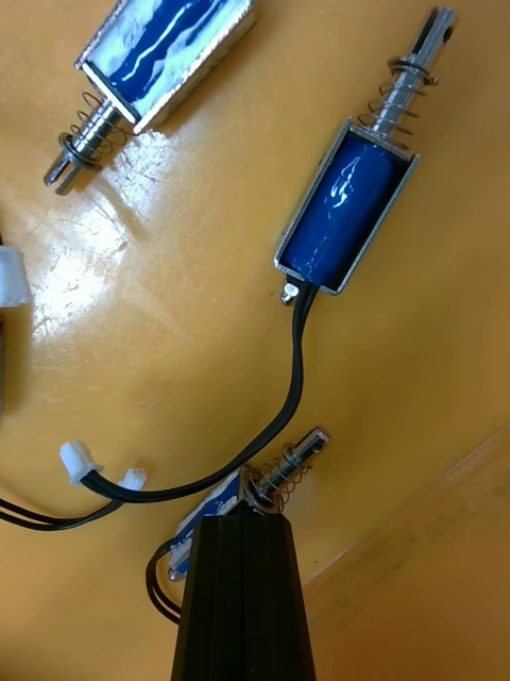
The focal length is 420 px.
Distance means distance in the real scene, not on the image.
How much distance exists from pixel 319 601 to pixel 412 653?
3.1 centimetres

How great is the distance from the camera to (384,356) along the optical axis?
0.328 feet

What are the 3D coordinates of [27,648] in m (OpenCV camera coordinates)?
(-0.074, 0.108, 0.141)

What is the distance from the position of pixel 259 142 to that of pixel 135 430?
77 millimetres

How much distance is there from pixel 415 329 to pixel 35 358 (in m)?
0.09

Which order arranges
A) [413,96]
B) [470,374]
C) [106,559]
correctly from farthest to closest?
1. [106,559]
2. [470,374]
3. [413,96]

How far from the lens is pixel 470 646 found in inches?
3.56

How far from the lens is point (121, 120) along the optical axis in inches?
3.16

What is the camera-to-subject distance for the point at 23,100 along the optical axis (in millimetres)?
86

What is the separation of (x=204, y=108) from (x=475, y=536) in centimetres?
11.9

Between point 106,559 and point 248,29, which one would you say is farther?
point 106,559

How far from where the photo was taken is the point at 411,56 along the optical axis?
0.07 m

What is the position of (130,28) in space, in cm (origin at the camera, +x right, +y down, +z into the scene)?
(-1.9, -5.0, 6.9)

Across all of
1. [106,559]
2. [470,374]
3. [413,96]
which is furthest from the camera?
[106,559]

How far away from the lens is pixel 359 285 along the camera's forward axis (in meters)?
0.10

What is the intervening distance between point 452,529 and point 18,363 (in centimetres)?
12.0

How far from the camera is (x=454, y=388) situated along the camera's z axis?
102 mm

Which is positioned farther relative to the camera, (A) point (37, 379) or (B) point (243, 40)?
(A) point (37, 379)

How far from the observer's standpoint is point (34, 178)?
91mm

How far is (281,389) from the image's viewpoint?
4.11 inches

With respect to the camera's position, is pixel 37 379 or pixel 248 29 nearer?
pixel 248 29

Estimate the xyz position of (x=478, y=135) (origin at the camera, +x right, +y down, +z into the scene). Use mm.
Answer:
(47, -39, 83)

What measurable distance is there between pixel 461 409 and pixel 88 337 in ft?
0.31
